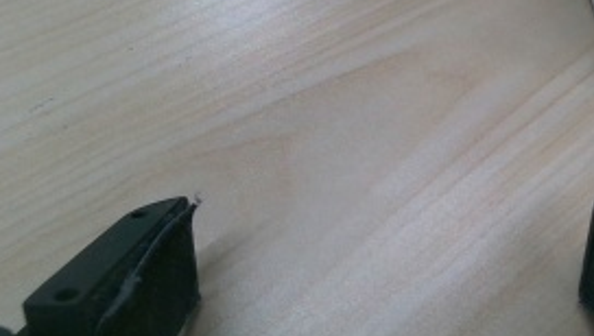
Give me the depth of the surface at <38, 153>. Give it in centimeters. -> 12.6cm
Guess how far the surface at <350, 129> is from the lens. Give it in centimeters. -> 12.3cm
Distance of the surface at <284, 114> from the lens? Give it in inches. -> 5.0in
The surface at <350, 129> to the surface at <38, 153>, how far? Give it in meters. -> 0.079m
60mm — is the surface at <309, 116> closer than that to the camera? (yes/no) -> no
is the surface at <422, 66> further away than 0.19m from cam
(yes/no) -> no
